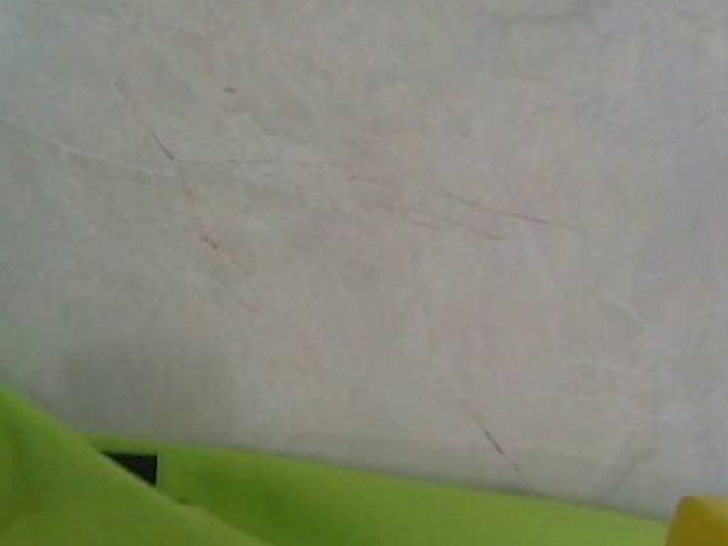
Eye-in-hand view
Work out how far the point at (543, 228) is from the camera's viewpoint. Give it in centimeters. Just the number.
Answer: 18.5
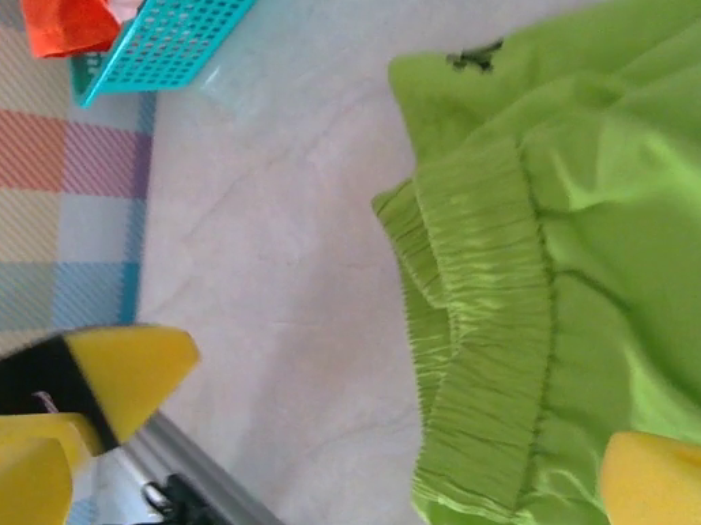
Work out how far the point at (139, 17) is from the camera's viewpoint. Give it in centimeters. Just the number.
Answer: 40.6
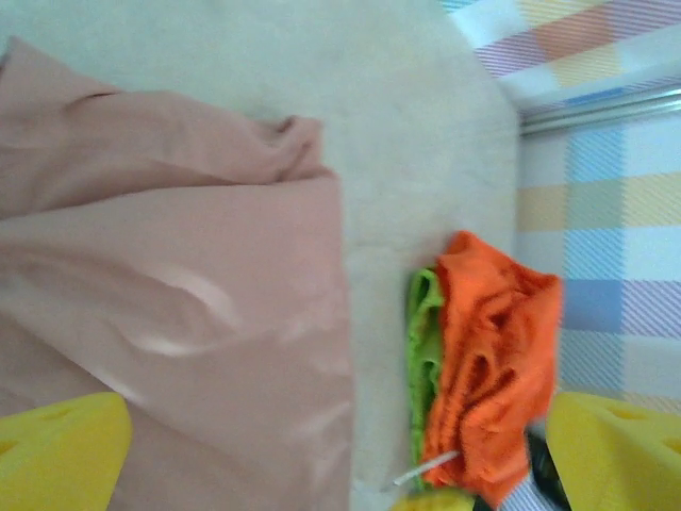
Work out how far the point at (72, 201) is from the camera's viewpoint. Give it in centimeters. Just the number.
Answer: 18.9
